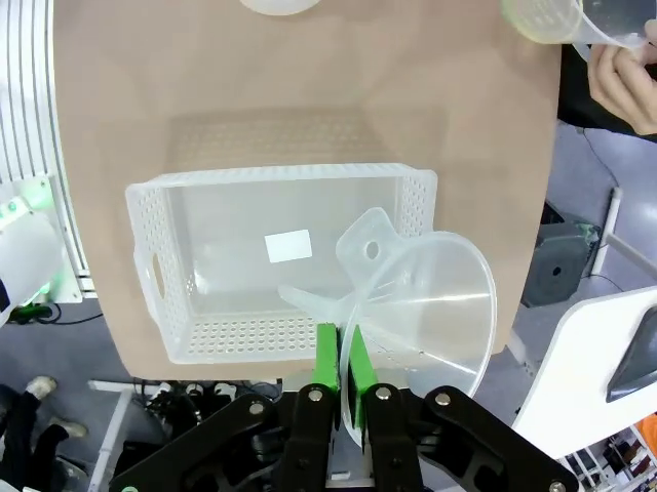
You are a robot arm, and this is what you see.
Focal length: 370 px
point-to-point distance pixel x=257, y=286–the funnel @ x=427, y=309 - 30.0 cm
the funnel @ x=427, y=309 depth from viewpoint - 18.2 cm
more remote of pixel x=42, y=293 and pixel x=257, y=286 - Pixel x=42, y=293
